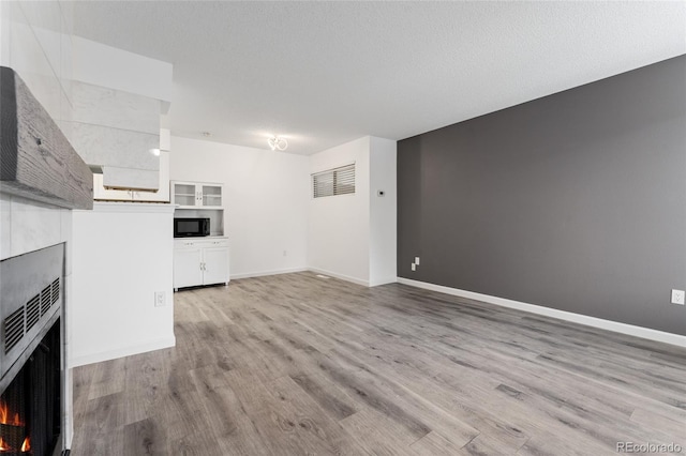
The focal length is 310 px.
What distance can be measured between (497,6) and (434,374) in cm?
260

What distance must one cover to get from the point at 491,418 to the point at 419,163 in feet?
13.3

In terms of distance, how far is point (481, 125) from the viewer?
4234 mm

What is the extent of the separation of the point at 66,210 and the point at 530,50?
3.37 metres

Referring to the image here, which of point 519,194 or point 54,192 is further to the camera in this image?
point 519,194

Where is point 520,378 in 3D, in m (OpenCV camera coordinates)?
(1.26, 1.07, 2.18)

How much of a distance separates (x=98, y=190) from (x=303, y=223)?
11.8 ft

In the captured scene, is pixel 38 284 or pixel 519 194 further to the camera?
pixel 519 194

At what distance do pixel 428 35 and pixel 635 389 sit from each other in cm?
289

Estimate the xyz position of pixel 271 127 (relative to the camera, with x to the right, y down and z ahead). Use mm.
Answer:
(-1097, -1542, 4715)

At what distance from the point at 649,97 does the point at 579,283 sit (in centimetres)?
190

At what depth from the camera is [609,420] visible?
172 cm

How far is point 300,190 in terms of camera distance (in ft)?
22.0

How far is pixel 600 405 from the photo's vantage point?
1.86m

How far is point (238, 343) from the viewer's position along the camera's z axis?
2.79 meters

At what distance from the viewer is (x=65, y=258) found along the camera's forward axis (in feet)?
4.27

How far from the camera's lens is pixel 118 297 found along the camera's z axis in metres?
2.52

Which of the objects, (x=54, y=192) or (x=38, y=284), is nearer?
(x=54, y=192)

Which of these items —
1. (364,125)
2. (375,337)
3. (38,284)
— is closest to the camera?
(38,284)

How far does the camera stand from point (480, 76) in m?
3.06

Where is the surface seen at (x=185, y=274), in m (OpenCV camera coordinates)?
(-2.49, 0.74, 4.86)

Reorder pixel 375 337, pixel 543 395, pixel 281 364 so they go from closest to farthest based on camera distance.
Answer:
pixel 543 395 → pixel 281 364 → pixel 375 337

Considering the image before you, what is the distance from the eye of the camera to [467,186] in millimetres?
4422
